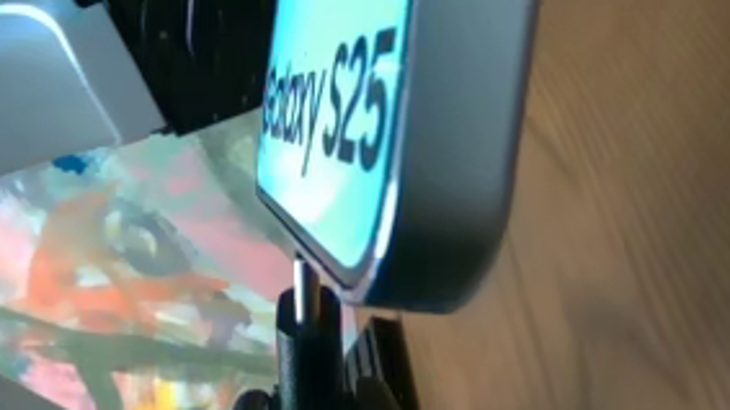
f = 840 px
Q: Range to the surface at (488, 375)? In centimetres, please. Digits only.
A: 51.9
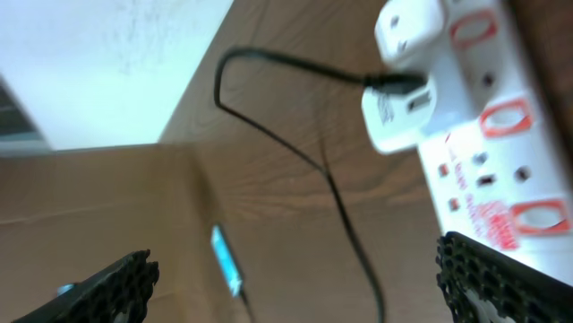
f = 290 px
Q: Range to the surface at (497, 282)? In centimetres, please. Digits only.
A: 7.1
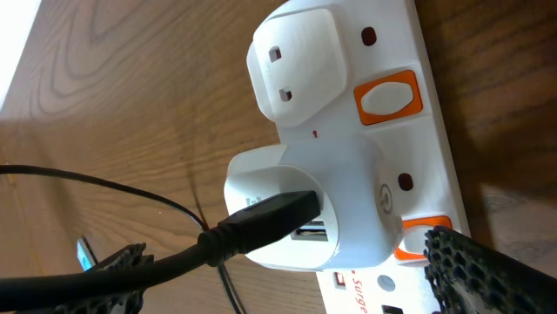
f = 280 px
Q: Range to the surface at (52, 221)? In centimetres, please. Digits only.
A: 64.4
